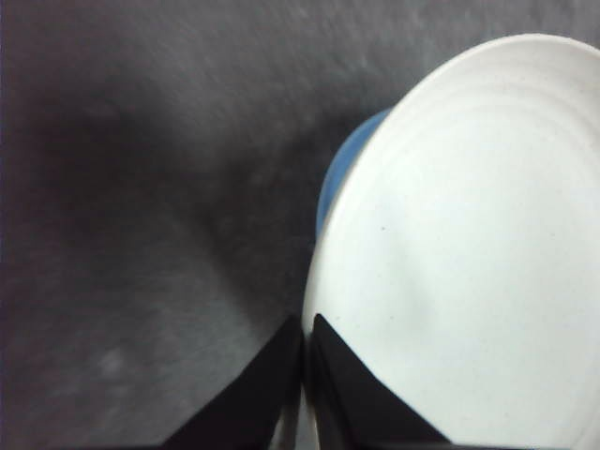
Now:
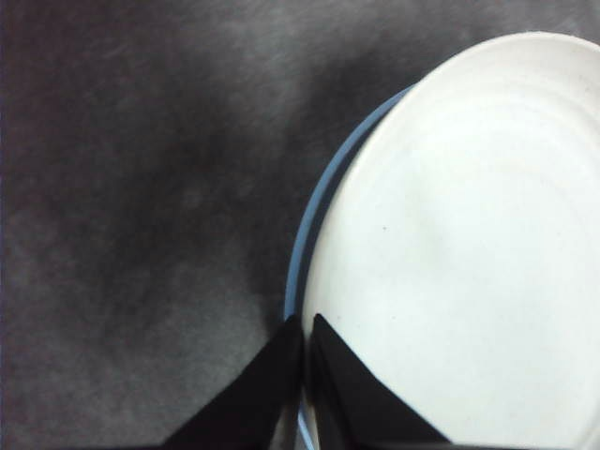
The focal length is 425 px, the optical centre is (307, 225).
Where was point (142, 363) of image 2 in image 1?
[234, 270]
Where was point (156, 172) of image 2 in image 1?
[238, 162]
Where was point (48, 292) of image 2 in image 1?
[182, 226]
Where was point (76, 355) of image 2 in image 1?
[198, 263]
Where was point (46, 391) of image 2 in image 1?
[182, 282]
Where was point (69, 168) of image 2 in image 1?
[192, 159]
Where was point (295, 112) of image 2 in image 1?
[314, 131]
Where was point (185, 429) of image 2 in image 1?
on the gripper
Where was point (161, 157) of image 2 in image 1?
[240, 155]
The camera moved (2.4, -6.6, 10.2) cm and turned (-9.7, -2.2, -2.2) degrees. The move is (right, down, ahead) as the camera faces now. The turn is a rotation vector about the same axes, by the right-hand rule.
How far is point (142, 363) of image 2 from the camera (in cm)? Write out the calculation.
Match in image 1: (234, 270)
Lens distortion: small
Without the rotation = (234, 270) rotated by (9.7, 2.2, 2.2) degrees = (251, 195)
Shift in y = 195 - 363 = -168 px
Pixels from centre = 195 - 225 = -30 px
Depth = (focal length × move down - pixels from centre × move ahead) / shift = (425 × (-6.6) - (-30) × 10.2) / (-168) = (-2805 - (-306)) / (-168) = -2499 / (-168) = 14.9 cm
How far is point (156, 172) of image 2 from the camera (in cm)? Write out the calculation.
Match in image 1: (238, 162)
Lens distortion: small
Without the rotation = (238, 162) rotated by (9.7, 2.2, 2.2) degrees = (256, 84)
Shift in x = 256 - 156 = 100 px
Pixels from centre = 256 - 307 = -51 px
Depth = (focal length × move right - pixels from centre × move ahead) / shift = (425 × 2.4 - (-51) × 10.2) / 100 = (1020 - (-520.2)) / 100 = 1540.2 / 100 = 15.4 cm
